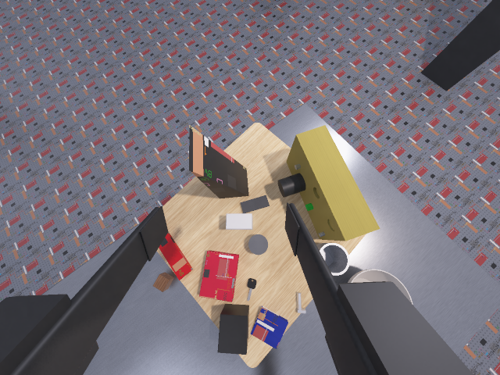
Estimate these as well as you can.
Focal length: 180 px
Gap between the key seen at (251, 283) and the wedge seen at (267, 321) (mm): 27
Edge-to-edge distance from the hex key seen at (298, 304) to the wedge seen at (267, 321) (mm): 24
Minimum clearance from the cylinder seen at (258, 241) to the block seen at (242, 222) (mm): 13
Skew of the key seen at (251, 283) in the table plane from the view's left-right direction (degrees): 75
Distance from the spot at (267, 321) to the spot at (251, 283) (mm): 73
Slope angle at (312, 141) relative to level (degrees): 0
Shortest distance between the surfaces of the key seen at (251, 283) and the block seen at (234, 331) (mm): 8
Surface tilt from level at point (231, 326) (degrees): 0
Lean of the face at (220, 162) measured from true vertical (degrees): 20
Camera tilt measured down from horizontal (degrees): 75
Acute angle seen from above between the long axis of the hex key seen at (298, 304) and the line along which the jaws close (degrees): 86
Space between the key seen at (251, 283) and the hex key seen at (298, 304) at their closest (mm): 85
